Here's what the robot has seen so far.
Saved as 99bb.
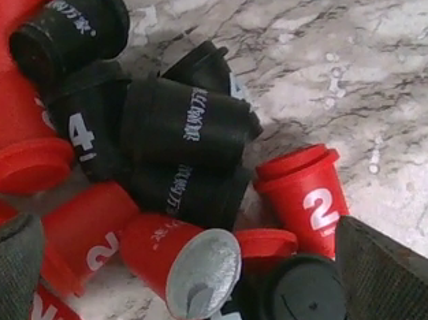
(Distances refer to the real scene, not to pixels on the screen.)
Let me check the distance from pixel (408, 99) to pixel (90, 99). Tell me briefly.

Looks like 14.7 cm.

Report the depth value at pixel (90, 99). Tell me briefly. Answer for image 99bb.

Its depth is about 20.4 cm.

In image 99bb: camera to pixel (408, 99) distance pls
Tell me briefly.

The camera is 25.3 cm from pixel (408, 99).

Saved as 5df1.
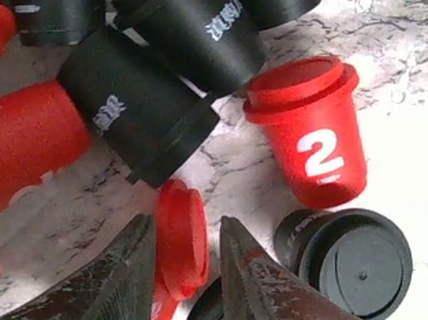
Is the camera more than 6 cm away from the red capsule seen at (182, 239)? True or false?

True.

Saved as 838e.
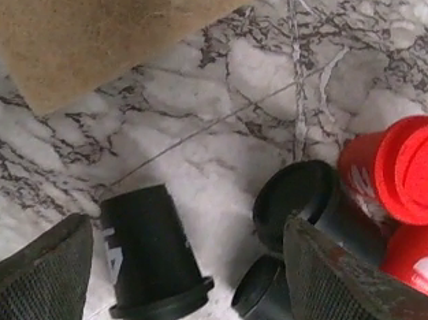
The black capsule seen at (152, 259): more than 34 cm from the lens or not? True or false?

False.

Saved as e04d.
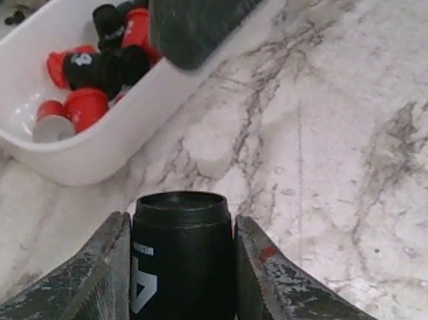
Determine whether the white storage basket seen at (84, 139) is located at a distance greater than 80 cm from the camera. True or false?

False.

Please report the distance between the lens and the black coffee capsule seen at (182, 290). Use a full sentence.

The black coffee capsule seen at (182, 290) sits about 12.7 cm away.

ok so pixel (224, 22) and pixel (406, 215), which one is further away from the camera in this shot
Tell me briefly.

Pixel (406, 215) is further.

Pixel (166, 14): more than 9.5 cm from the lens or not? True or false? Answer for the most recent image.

True.

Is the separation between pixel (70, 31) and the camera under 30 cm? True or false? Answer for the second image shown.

True.

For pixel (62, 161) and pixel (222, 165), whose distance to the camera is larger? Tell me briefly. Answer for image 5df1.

Probably pixel (222, 165).

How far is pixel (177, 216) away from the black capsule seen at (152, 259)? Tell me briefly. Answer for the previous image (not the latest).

1.8 cm

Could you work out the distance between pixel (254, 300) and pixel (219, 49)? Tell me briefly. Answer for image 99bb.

Around 9.9 cm, point to point.

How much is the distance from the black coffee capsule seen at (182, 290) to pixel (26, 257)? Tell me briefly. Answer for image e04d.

My estimate is 29.2 cm.

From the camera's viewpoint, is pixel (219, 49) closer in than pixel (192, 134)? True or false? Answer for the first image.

False.

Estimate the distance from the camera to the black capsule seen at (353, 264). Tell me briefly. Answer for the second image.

It's about 15.5 cm away.

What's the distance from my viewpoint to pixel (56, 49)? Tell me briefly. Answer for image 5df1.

Roughly 16.8 cm from the viewpoint.

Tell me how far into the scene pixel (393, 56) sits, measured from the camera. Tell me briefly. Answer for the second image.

That's 19.7 cm.

